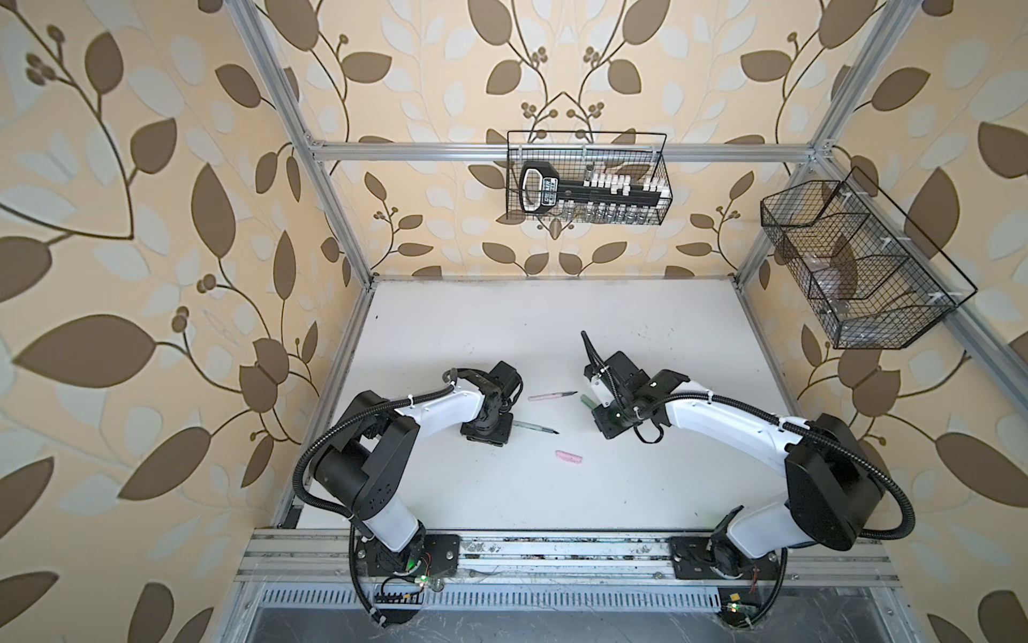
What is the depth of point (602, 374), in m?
0.700
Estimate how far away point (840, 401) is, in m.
0.878
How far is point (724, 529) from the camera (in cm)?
65.7
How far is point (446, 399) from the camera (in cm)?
58.2
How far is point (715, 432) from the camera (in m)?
0.538
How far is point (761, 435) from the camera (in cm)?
48.6
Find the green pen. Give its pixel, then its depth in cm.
(533, 427), 91.3 cm
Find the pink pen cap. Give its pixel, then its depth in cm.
(559, 455), 87.7 cm
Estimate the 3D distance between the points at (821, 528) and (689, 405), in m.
0.193
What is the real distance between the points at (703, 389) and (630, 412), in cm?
11.8
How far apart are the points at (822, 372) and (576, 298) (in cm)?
65.7
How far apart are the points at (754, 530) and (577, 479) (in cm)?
35.6
